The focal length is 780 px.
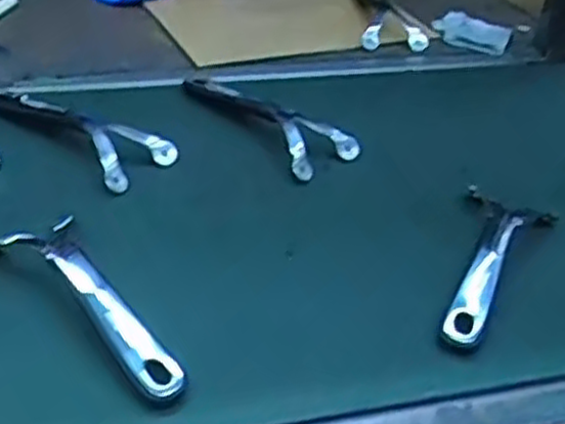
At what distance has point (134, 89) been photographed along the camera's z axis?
87.8 cm

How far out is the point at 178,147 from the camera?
0.789 meters

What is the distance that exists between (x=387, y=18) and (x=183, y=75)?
0.334 meters

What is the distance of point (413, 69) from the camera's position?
1066mm

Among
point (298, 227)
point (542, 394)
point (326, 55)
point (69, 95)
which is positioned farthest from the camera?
point (326, 55)

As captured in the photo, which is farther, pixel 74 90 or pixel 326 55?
pixel 326 55

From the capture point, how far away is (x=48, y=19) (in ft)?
3.333

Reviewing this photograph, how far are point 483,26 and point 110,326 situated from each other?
78.5cm

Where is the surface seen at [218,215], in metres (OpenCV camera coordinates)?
(-0.062, 0.003, 0.758)

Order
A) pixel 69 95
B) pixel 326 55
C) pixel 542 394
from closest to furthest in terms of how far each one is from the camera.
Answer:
pixel 542 394 < pixel 69 95 < pixel 326 55

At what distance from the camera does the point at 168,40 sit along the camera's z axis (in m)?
1.001

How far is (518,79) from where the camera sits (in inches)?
42.60

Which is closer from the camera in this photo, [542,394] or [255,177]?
[542,394]

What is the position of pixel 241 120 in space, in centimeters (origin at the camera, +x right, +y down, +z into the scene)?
(-4.4, -9.7, 82.6)

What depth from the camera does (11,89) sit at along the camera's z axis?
87.0 centimetres

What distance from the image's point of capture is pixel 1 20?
1.000m

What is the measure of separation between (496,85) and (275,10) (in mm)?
319

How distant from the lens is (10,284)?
0.616 meters

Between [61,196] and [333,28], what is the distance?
0.528 m

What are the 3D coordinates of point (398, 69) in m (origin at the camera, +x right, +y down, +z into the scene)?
(0.156, -0.192, 1.061)

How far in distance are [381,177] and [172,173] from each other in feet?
0.699

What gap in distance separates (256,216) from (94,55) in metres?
0.345

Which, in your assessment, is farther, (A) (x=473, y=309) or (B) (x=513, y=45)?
(B) (x=513, y=45)
